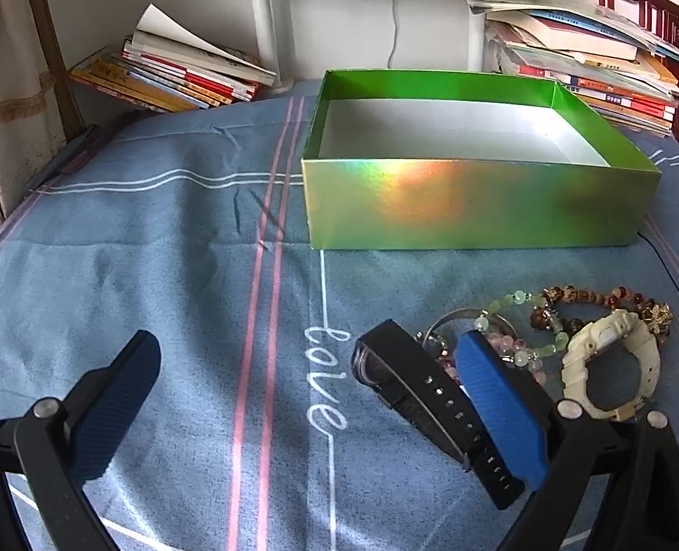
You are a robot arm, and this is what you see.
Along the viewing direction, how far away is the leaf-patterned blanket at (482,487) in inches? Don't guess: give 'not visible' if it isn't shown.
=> not visible
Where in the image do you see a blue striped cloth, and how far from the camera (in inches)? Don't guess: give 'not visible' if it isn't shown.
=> (130,267), 10.0 inches
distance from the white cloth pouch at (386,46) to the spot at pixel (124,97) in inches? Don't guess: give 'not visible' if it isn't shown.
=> not visible
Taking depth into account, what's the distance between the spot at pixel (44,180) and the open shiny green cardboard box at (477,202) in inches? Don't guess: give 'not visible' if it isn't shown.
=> 20.3 inches
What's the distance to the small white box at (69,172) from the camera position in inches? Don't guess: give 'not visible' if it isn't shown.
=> not visible
